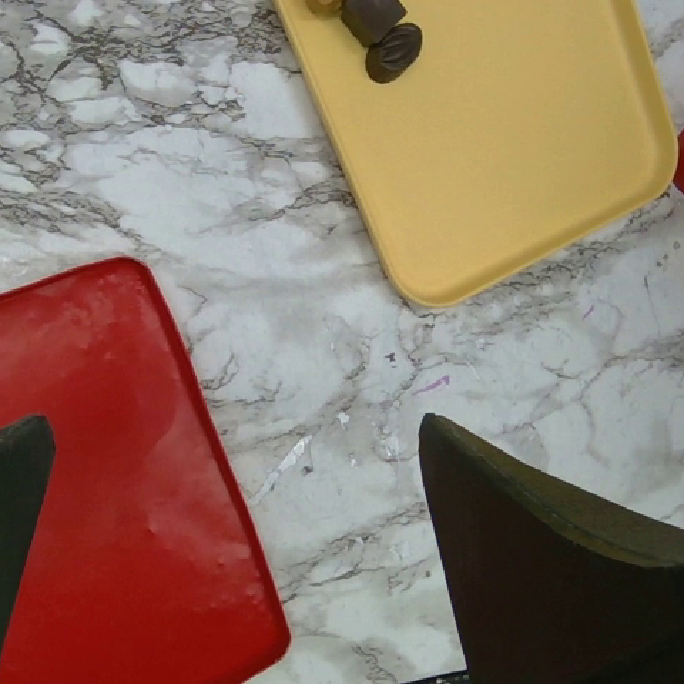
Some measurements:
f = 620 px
Please say distance from gripper finger tip until the red lid at column 10, row 401.
Answer: I estimate 8.3 in.
